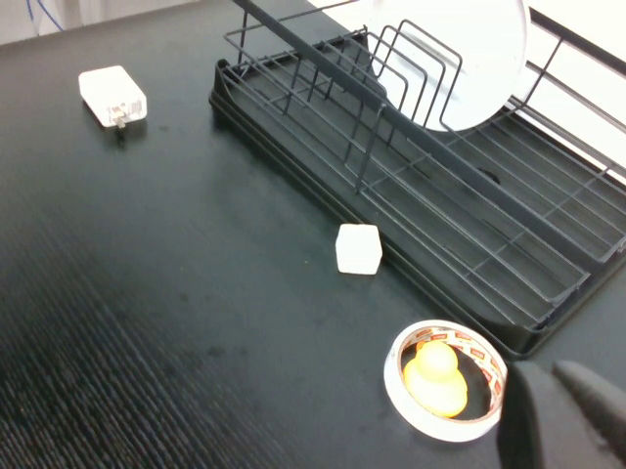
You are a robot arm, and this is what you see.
Q1. Which is at a greater distance from the camera, point (106, 370) or the rack at pixel (390, 196)?
A1. rack at pixel (390, 196)

Q2. Camera-to-point (103, 108) range (mm)? Just the number.
A2. 582

Q3. Would you say the plate at pixel (469, 59) lies more than 300 millimeters from where the camera is? Write 1 for yes and 0 for no.
A3. 1

Q4. is point (529, 290) behind point (587, 448) depth-wise
Write 1 for yes and 0 for no.
A4. 1

